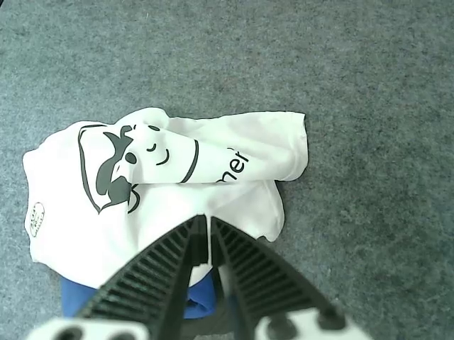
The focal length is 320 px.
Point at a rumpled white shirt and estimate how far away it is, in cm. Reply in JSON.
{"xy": [164, 178], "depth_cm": 25.4}
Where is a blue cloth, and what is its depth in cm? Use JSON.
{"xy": [74, 292], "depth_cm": 28.3}
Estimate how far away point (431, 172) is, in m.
0.297
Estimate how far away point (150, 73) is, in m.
0.351
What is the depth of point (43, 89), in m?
0.366
